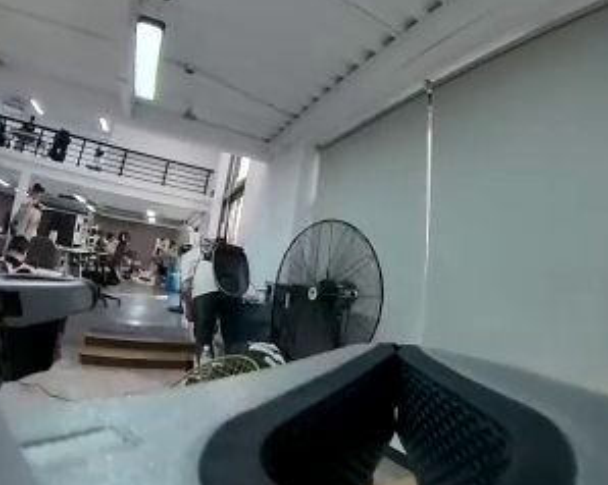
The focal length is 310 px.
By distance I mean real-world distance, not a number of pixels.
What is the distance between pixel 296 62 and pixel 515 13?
5.801 ft

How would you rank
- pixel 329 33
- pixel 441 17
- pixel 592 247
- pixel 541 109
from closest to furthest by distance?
1. pixel 592 247
2. pixel 541 109
3. pixel 441 17
4. pixel 329 33

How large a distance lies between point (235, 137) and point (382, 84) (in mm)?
2455

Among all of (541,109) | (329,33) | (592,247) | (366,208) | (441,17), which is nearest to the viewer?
(592,247)

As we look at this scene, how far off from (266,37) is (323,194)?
62.24 inches

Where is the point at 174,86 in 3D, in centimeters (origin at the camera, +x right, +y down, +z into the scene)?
(-141.7, -153.9, 301.1)

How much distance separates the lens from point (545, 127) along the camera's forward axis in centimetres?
112.0

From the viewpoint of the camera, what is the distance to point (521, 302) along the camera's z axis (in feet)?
4.001

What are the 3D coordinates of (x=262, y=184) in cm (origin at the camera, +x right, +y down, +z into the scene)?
(-61.0, -81.4, 447.0)

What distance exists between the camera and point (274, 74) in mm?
2600

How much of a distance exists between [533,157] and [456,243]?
2.140ft

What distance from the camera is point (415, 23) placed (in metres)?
1.683

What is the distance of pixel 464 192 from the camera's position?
1578 millimetres

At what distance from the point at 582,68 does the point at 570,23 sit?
0.315 m

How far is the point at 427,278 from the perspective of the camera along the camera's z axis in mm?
1789

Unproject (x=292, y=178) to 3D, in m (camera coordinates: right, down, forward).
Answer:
(-0.141, -0.715, 3.490)

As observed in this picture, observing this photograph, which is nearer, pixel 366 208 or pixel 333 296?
pixel 333 296

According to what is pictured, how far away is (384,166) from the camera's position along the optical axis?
228.5 centimetres

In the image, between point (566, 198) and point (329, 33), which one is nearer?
point (566, 198)

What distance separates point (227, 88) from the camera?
9.658ft

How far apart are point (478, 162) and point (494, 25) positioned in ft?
2.717

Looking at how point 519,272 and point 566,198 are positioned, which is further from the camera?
point 519,272

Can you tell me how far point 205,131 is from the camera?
3872 mm
